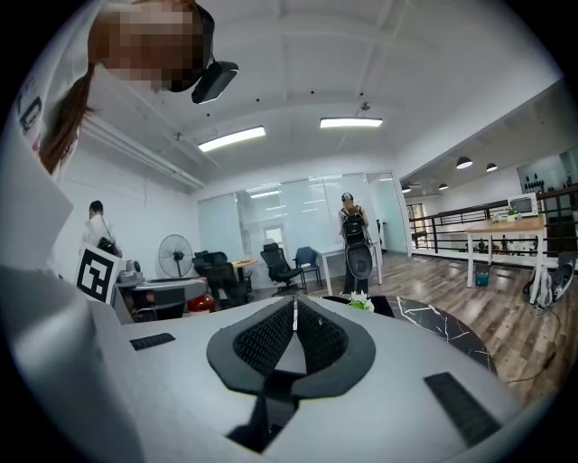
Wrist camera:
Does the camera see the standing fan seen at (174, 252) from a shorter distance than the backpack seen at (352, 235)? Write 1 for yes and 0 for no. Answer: 0
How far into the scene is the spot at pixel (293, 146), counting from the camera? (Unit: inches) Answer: Looks like 123.5 in.
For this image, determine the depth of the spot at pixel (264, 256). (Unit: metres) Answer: Around 2.721 m.
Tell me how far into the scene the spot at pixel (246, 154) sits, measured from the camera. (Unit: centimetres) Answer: Close to 312.2 cm.
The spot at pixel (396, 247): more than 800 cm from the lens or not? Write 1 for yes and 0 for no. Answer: 0
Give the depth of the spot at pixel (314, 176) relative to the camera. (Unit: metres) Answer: 3.108 m from the camera.
